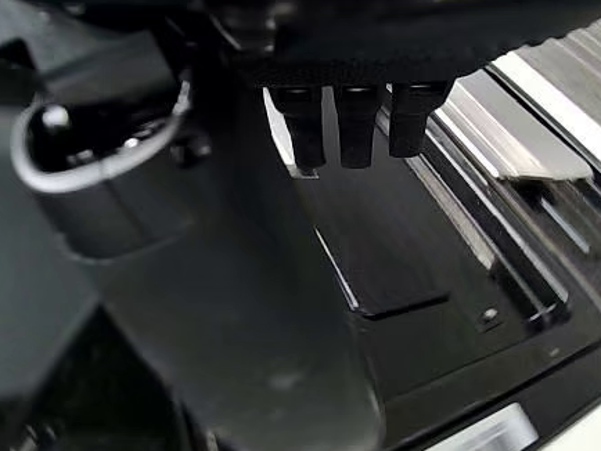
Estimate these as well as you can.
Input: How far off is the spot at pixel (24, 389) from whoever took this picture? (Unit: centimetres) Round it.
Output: 14
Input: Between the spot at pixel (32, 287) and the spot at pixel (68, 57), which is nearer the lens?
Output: spot at pixel (68, 57)
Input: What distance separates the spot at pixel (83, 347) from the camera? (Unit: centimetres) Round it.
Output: 15
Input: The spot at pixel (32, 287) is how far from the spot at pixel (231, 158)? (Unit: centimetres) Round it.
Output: 13
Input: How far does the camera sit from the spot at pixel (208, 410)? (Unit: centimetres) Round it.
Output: 7
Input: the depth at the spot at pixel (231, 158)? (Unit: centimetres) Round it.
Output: 6
